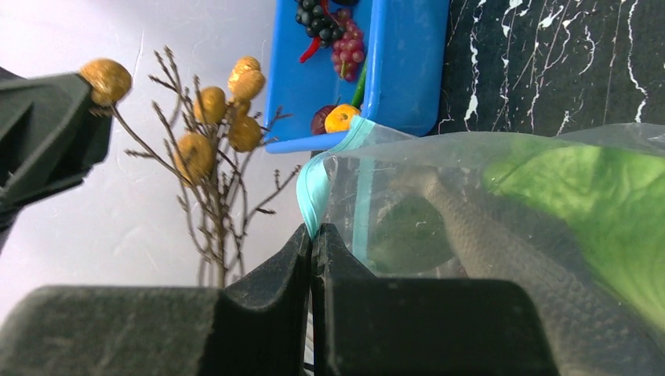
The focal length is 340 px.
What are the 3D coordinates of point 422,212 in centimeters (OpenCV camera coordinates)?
(6.5, 1.5, 24.7)

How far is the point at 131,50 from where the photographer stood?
0.562m

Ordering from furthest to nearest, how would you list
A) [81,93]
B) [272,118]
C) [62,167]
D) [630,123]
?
[272,118]
[630,123]
[62,167]
[81,93]

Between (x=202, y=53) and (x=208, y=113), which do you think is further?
(x=202, y=53)

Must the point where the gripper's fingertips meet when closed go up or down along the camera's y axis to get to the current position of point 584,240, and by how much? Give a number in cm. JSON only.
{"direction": "down", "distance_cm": 2.1}

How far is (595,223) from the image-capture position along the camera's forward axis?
0.849 ft

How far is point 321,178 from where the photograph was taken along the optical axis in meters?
0.153

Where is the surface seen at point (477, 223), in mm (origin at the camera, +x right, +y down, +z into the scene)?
(115, 26, 270)

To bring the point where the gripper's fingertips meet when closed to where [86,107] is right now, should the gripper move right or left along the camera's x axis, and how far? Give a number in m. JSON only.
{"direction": "left", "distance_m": 0.130}

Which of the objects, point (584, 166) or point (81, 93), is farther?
point (584, 166)

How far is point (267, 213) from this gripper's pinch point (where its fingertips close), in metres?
0.569

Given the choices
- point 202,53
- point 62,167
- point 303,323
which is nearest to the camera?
point 303,323

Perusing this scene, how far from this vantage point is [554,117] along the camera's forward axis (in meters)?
0.296

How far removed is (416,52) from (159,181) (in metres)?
0.483

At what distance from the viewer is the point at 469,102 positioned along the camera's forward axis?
0.374 metres

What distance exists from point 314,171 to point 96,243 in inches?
22.59

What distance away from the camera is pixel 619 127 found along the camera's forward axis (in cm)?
25.7

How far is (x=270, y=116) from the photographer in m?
0.571

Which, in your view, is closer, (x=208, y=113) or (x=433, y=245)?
(x=208, y=113)

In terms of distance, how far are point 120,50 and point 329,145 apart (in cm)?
42.7

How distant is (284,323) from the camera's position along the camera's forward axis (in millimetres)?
68

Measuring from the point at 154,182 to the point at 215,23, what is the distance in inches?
12.31

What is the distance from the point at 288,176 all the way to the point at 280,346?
0.665m

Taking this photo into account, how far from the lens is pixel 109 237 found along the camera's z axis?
574 millimetres

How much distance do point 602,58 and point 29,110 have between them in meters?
0.398

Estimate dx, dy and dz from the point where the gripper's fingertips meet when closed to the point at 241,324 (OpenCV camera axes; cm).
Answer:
(-0.4, 0.1, -10.4)

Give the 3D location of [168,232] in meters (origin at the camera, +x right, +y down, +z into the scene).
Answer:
(-0.302, 0.075, 0.621)
